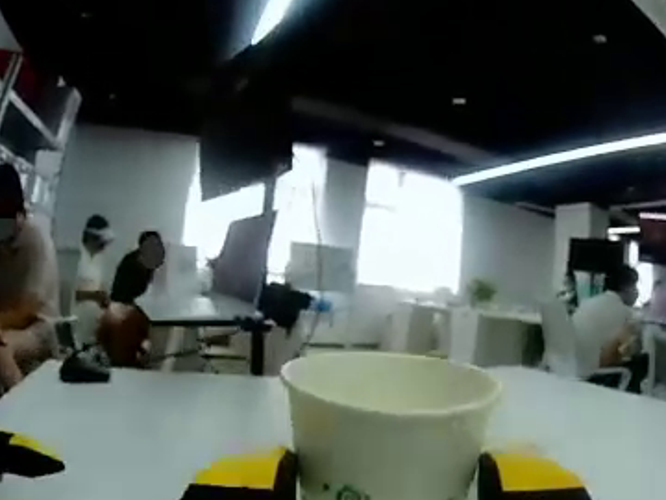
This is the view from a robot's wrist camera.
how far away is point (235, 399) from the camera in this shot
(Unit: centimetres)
Point (235, 399) has a depth from the camera of 60.3 cm.
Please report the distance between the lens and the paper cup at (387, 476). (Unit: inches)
The range from the camera to the paper cup at (387, 476) is 3.3 in.
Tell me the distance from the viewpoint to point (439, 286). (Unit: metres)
The distance between the lens and point (439, 286) is 5.789 m.
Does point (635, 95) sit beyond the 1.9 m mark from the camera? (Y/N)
Y
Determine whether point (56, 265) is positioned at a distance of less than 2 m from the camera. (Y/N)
Y
